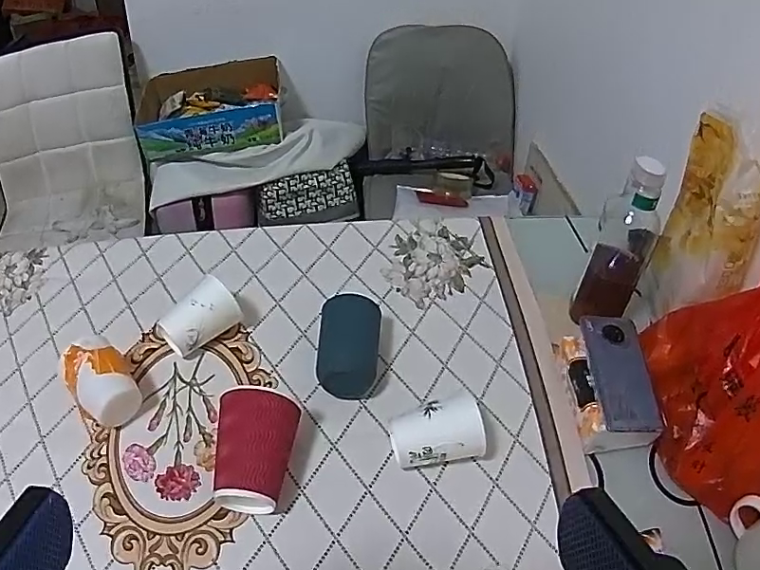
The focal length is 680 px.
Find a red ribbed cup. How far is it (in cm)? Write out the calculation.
Pixel: (255, 450)
Endpoints: (245, 513), (265, 388)
Apparent span = √((265 − 245)² + (513 − 388)²) = 127 px
True span ≈ 14.0 cm
Distance = focal length × true span ÷ apparent span = 680 × 14.0 ÷ 127 = 75.0 cm
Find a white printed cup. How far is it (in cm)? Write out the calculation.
Pixel: (438, 430)
Endpoints: (390, 439), (486, 425)
Apparent span = √((486 − 390)² + (439 − 425)²) = 97 px
True span ≈ 10.8 cm
Distance = focal length × true span ÷ apparent span = 680 × 10.8 ÷ 97 = 75.7 cm
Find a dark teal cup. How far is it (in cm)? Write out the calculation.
Pixel: (350, 344)
Endpoints: (344, 399), (353, 294)
Apparent span = √((353 − 344)² + (399 − 294)²) = 105 px
True span ≈ 13.4 cm
Distance = focal length × true span ÷ apparent span = 680 × 13.4 ÷ 105 = 86.8 cm
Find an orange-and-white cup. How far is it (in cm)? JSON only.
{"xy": [101, 387], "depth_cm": 76.3}
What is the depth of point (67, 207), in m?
1.668
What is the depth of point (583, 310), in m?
0.929
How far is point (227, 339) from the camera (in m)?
0.883
